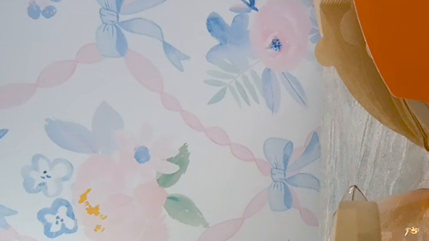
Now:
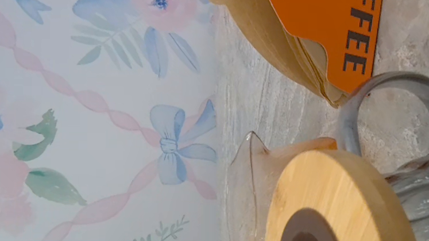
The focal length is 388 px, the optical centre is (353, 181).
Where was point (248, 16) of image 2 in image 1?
[356, 76]
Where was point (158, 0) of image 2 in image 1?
[274, 43]
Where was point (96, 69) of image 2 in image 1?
[222, 107]
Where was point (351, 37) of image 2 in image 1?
out of view
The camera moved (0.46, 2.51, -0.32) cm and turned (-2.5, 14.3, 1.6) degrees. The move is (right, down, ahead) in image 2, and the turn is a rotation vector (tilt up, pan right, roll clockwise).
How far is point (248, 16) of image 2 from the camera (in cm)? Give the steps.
Match in image 1: (356, 76)
Lens distortion: small, but non-square pixels can throw off triangulation
Depth by eye: about 25.5 cm
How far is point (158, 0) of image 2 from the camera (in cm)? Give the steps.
Match in image 1: (274, 43)
Lens distortion: small, but non-square pixels can throw off triangulation
Depth by eye: about 73.2 cm
